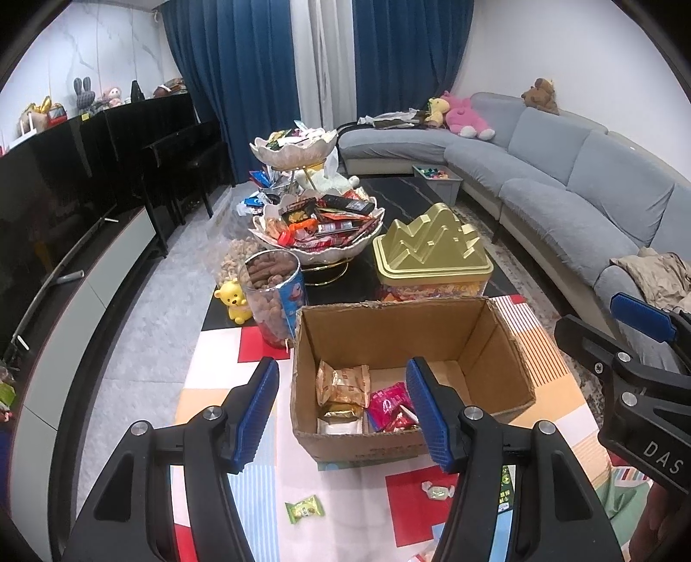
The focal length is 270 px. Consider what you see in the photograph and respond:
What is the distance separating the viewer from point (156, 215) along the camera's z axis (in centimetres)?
141.9

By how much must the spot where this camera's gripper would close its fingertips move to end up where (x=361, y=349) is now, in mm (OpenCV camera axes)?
(26, 42, 226)

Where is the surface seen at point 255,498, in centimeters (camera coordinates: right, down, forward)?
(-11.6, 27.1, 26.2)

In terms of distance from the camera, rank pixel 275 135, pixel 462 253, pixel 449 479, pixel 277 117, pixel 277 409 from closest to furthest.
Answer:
pixel 449 479 < pixel 277 409 < pixel 462 253 < pixel 275 135 < pixel 277 117

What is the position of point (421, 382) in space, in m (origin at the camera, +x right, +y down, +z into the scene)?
(0.031, 0.035, 0.098)

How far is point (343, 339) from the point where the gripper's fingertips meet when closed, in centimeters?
20.9

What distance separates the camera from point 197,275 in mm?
1310

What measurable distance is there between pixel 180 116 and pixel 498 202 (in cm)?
265.8

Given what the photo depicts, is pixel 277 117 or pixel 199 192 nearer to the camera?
pixel 199 192

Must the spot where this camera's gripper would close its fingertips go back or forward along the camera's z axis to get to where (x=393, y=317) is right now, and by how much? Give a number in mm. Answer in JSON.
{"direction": "forward", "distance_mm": 181}

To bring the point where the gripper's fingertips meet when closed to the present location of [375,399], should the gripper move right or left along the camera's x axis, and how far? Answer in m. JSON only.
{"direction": "right", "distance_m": 0.044}

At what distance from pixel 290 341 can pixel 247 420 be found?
14.31 inches

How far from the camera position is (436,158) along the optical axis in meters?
1.666

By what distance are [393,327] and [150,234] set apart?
1628mm

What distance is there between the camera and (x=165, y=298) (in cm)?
118.4

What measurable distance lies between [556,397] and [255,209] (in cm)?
83.1

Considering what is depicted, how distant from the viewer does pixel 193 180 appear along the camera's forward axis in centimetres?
160.6

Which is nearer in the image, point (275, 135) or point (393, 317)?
point (393, 317)

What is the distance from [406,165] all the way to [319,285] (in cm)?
157.5

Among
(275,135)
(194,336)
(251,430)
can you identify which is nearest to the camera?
(251,430)

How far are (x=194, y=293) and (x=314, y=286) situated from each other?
0.946m

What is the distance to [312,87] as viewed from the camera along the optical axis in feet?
6.128

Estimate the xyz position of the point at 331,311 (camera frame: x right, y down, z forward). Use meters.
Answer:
(-0.013, 0.020, 0.302)

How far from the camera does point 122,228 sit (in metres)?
1.039

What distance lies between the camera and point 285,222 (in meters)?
0.594

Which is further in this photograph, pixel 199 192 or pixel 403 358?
pixel 199 192

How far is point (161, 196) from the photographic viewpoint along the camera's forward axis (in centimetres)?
148.3
